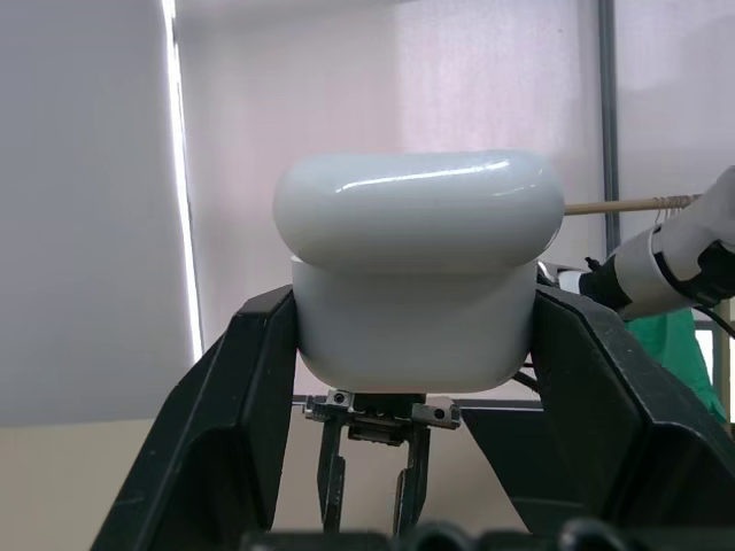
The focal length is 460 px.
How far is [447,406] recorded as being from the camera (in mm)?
273

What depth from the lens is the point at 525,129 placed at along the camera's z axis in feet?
3.240

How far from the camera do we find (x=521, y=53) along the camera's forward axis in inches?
38.36

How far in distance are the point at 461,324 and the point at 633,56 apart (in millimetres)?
1123

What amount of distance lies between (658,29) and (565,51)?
18.8 cm

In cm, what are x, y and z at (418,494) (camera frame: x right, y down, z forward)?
(2.9, 12.9, 26.7)

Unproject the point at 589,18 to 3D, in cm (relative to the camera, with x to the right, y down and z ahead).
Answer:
(47.1, -55.4, 95.4)

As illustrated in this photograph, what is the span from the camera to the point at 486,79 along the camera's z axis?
0.988m

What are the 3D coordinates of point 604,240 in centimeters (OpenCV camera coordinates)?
(53.1, -8.4, 101.4)

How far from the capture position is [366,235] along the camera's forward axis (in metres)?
0.077

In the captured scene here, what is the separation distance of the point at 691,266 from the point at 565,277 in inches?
4.03

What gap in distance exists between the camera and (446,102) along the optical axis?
100.4cm

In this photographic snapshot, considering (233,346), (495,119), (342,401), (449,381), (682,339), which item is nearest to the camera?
(233,346)

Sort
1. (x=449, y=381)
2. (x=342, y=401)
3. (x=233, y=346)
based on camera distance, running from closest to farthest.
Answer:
(x=233, y=346) → (x=449, y=381) → (x=342, y=401)

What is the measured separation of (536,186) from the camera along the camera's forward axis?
75 mm

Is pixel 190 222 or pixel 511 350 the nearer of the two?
pixel 511 350

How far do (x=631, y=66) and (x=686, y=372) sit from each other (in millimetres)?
643

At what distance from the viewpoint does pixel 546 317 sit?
3.58 inches

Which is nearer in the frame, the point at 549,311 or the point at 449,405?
the point at 549,311

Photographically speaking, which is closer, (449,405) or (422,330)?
(422,330)

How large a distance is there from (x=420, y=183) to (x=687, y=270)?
31.3 centimetres

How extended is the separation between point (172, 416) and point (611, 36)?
46.03 inches

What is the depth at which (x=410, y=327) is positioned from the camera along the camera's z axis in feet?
0.303
